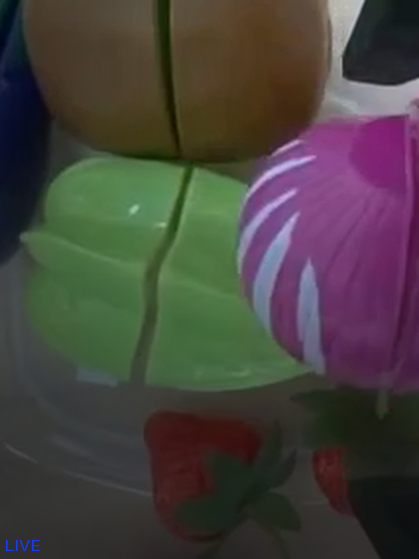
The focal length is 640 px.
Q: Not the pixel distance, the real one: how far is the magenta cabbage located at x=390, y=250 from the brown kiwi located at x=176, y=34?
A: The distance from the magenta cabbage located at x=390, y=250 to the brown kiwi located at x=176, y=34 is 2.4 inches.
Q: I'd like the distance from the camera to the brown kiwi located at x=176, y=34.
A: The brown kiwi located at x=176, y=34 has a depth from the camera of 5.0 inches.
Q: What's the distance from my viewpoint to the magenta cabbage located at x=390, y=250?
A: The distance from the camera to the magenta cabbage located at x=390, y=250 is 3.9 inches.
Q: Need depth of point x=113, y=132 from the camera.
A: In this image, the depth of point x=113, y=132 is roughly 5.4 inches.
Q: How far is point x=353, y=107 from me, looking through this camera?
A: In this image, the depth of point x=353, y=107 is roughly 6.6 inches.
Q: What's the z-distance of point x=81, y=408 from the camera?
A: The depth of point x=81, y=408 is 7.3 inches.
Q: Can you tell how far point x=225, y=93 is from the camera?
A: Measured from the camera, point x=225, y=93 is 5.1 inches away.
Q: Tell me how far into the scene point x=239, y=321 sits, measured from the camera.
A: Seen from the camera, point x=239, y=321 lies at a depth of 5.3 inches.
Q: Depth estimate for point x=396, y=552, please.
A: From where the picture was taken, point x=396, y=552 is about 3.2 inches away.
